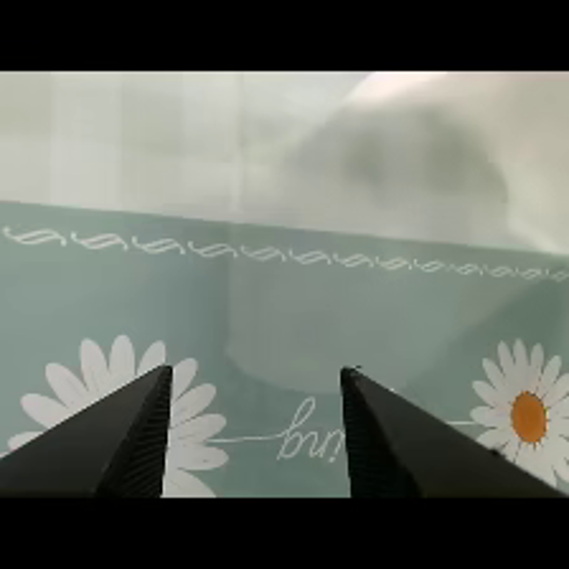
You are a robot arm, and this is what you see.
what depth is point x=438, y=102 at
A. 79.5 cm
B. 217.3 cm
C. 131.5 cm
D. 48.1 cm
D. 48.1 cm
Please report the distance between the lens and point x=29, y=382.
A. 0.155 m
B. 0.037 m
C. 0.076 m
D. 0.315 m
D. 0.315 m
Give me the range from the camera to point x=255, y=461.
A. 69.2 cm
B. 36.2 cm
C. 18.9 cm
B. 36.2 cm
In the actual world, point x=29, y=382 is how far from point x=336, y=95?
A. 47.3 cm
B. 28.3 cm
B. 28.3 cm
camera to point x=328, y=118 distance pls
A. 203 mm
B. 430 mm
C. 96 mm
B. 430 mm
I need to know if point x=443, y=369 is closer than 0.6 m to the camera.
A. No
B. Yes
B. Yes
